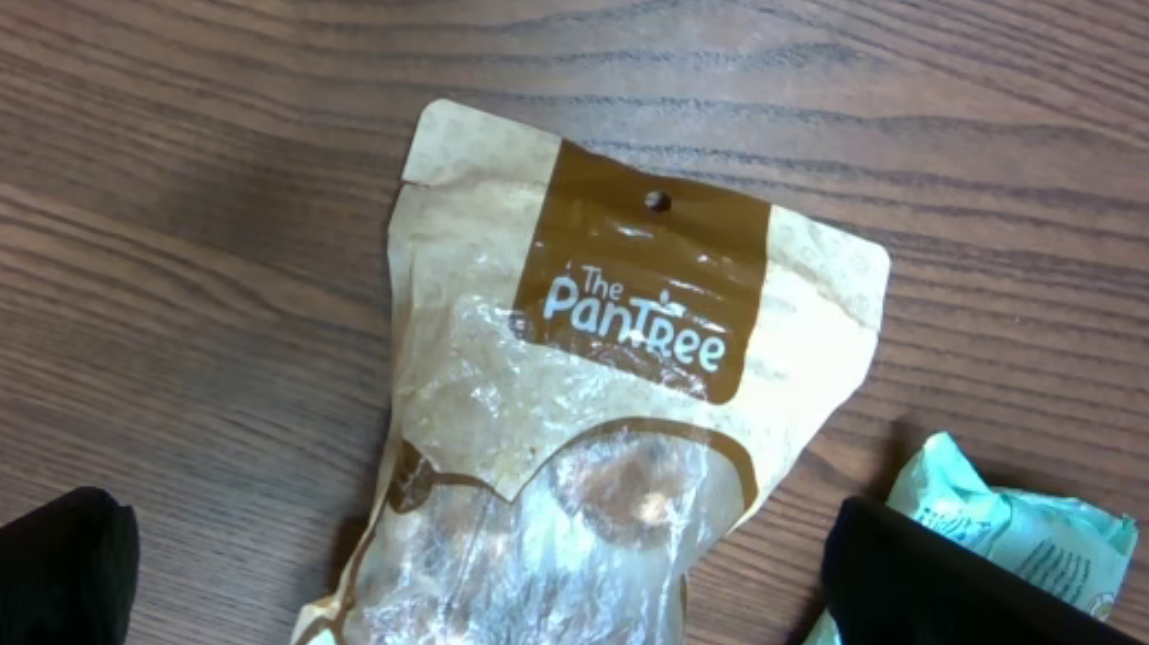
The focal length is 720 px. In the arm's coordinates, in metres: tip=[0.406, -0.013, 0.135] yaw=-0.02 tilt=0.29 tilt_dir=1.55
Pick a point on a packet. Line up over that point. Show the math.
Packet: pixel (637, 313)
Spot straight below the gripper: (464, 329)
Error right in the image ≈ 0.049 m
Error up in the image ≈ 0.006 m
Image right, in the arm's axes = (cos(yaw), sin(yaw)) = (cos(-0.02), sin(-0.02)) = (1.000, -0.020)
Image up, in the arm's axes = (-sin(yaw), cos(yaw)) = (0.020, 1.000)
Move = error right · image right + error up · image up = 0.049 · (1.000, -0.020) + 0.006 · (0.020, 1.000) = (0.049, 0.005) m
Target = tip + move = (0.406, -0.013) + (0.049, 0.005) = (0.455, -0.008) m
Distance to move = √(0.049² + 0.005²) = 0.049 m
Lined up to begin with (within 0.02 m)? 0.049 ≥ 0.02, so no
